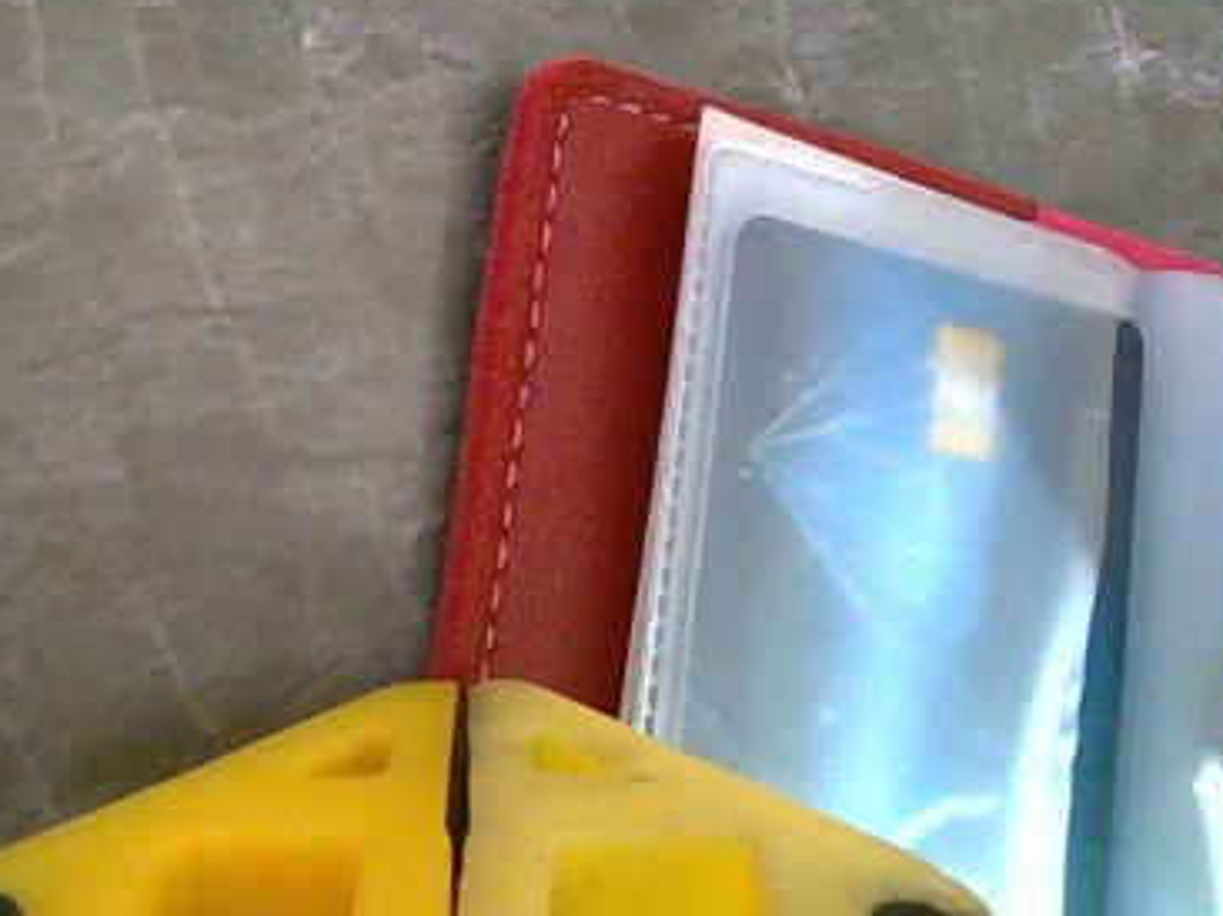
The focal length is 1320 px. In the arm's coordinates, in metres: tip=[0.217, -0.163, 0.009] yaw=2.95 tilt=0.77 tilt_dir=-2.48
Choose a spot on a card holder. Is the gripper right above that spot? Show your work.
Card holder: pixel (573, 409)
Where the gripper would land: (449, 754)
Offset right in the picture ≈ 0.008 m
Offset up in the picture ≈ 0.025 m
Picture right, in the arm's axes = (cos(yaw), sin(yaw)) = (cos(2.95), sin(2.95)) = (-0.982, 0.190)
Picture up, in the arm's axes = (-sin(yaw), cos(yaw)) = (-0.190, -0.982)
Move = offset right · picture right + offset up · picture up = 0.008 · (-0.982, 0.190) + 0.025 · (-0.190, -0.982) = (-0.013, -0.023) m
Target = tip + move = (0.217, -0.163) + (-0.013, -0.023) = (0.204, -0.186) m
Distance to move = √((-0.013)² + (-0.023)²) = 0.026 m
Lined up (within 0.02 m)? 0.026 ≥ 0.02, so no
